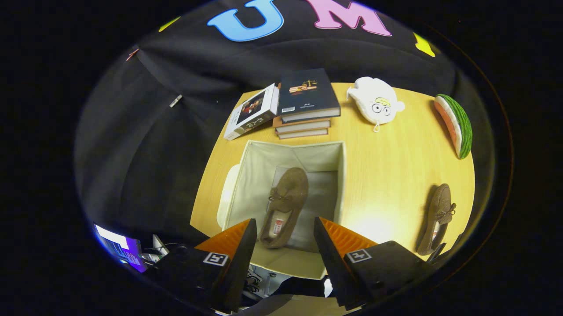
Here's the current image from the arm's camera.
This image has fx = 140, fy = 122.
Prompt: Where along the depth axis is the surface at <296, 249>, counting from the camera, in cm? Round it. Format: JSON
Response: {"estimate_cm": 32}

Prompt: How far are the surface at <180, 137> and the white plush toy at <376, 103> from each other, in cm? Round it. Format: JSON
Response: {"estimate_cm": 104}

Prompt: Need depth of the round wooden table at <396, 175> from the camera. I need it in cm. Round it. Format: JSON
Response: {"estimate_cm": 31}

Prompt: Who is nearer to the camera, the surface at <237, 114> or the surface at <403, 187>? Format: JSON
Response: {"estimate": "surface at <403, 187>"}

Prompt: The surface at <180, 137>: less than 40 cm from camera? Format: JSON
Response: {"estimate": false}

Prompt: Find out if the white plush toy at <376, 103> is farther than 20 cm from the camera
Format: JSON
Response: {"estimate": true}

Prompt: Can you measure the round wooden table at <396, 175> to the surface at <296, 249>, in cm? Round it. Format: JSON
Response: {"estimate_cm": 35}

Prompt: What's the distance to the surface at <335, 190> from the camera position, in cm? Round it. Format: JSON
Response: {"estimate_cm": 35}

